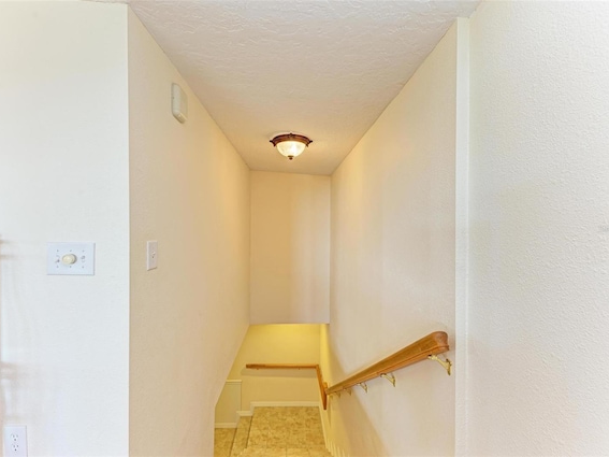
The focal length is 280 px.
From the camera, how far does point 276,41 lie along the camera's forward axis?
1.05m

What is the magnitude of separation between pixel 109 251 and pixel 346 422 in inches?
105

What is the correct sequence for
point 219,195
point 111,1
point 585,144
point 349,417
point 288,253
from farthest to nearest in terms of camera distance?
point 288,253
point 349,417
point 219,195
point 111,1
point 585,144

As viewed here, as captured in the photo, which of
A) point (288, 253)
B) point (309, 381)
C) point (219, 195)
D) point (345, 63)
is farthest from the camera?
point (309, 381)

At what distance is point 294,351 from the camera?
4.72 meters

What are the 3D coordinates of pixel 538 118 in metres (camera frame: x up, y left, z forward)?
(0.26, -0.56, 0.71)

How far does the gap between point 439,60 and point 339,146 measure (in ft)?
4.35

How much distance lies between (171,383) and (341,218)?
2.14m

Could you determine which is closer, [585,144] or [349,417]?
[585,144]

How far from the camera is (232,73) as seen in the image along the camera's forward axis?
1276 mm

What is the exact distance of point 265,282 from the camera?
140 inches

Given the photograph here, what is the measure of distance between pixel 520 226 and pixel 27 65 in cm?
155

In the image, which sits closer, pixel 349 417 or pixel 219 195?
pixel 219 195

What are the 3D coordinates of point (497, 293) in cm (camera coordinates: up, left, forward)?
(-18, -55, 83)

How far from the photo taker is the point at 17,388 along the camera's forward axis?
0.88m

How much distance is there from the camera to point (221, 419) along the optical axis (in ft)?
14.7

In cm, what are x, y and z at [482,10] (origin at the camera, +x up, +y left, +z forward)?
(67, -54, 89)

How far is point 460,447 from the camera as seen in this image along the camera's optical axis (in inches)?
37.5

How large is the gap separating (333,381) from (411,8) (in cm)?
348

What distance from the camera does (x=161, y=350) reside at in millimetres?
1114

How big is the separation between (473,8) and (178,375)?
181cm

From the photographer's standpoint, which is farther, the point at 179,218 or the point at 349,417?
the point at 349,417

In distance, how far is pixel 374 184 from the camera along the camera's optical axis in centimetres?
188
